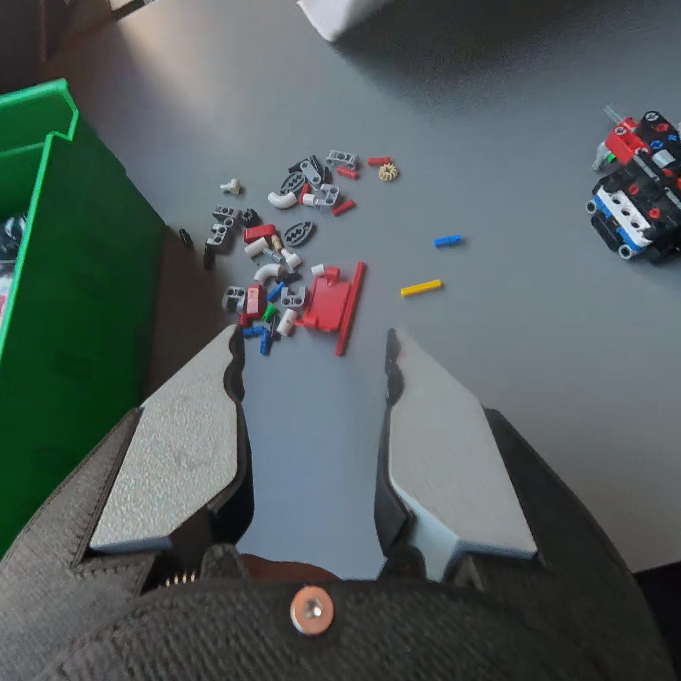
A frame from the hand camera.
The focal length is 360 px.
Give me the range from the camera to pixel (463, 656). 4.4 centimetres.
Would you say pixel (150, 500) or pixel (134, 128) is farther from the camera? Pixel (134, 128).
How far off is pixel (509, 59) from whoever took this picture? 26.7 centimetres.
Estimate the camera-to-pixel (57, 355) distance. 16.3 centimetres.
